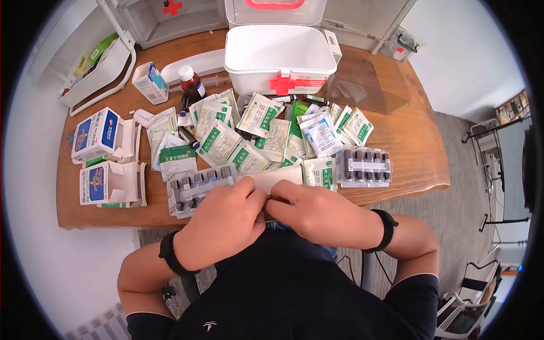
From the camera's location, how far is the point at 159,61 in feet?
1.23

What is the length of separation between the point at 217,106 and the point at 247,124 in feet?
0.23

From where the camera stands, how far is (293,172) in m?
0.26

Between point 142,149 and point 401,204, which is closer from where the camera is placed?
point 142,149

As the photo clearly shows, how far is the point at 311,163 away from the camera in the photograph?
326 mm

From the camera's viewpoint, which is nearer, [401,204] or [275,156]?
[275,156]

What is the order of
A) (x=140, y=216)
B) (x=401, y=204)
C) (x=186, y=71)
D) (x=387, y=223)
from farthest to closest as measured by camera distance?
(x=401, y=204) > (x=140, y=216) > (x=186, y=71) > (x=387, y=223)

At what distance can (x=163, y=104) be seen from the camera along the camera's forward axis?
1.135ft

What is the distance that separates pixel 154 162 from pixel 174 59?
32.6 centimetres

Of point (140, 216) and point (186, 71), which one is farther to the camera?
point (140, 216)

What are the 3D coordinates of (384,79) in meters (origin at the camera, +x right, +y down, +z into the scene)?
(0.352, -0.282, 0.404)

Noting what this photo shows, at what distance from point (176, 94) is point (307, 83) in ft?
1.04

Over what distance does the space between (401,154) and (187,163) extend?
0.52 metres

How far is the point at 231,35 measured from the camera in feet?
0.88

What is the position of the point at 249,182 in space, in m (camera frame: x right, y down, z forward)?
(-0.029, 0.017, 0.225)

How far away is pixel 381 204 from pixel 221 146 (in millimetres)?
1230

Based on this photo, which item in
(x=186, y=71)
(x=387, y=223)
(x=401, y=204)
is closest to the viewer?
(x=387, y=223)

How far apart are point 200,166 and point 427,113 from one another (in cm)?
72.8

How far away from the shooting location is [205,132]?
1.066 ft

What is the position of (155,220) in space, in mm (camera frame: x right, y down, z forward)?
(-251, 111, 306)

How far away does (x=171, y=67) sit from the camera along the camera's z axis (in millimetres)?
359

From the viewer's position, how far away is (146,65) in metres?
0.24

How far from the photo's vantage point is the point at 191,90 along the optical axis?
313 mm
